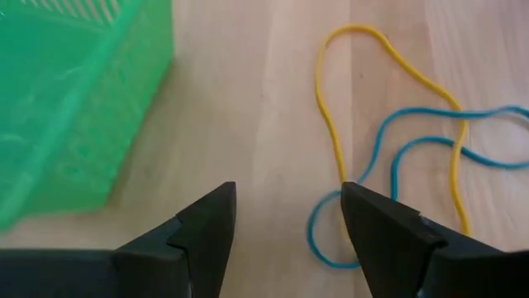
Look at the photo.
| fingertips to the green basket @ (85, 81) | 6 centimetres to the left; 5 centimetres up; 2 centimetres back |
